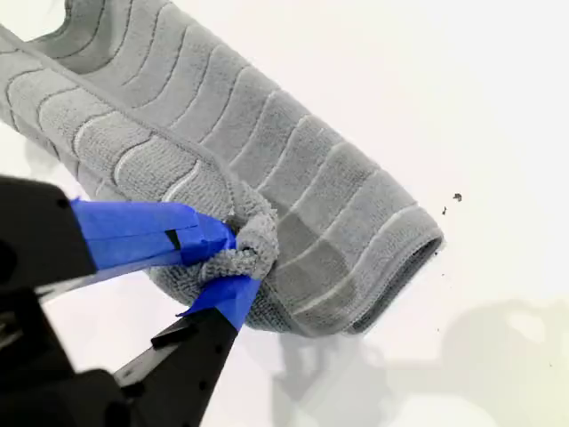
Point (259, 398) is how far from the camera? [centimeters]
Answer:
about 23.6 cm
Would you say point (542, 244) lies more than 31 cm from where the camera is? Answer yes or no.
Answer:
no
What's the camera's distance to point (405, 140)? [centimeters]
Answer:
about 19.6 cm
